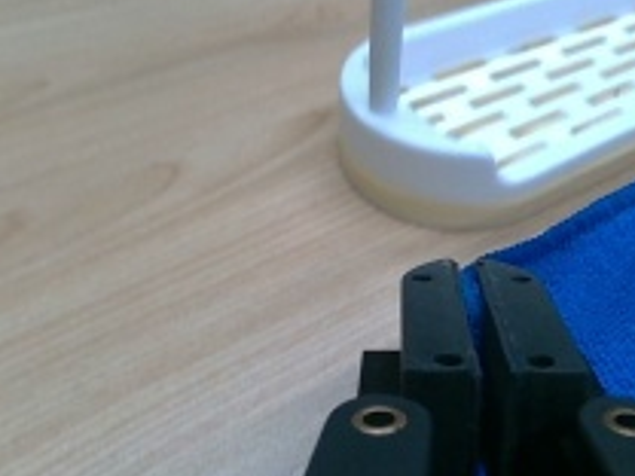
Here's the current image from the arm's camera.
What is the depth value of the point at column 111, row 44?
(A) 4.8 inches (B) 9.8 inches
(B)
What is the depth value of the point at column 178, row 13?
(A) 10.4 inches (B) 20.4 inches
(A)
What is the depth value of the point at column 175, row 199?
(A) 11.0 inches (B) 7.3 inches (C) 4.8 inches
(B)
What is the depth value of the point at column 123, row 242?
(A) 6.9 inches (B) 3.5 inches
(A)
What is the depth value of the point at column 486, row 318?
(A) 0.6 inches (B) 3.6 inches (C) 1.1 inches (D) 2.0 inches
(B)
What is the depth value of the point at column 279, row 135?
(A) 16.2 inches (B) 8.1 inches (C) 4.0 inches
(B)
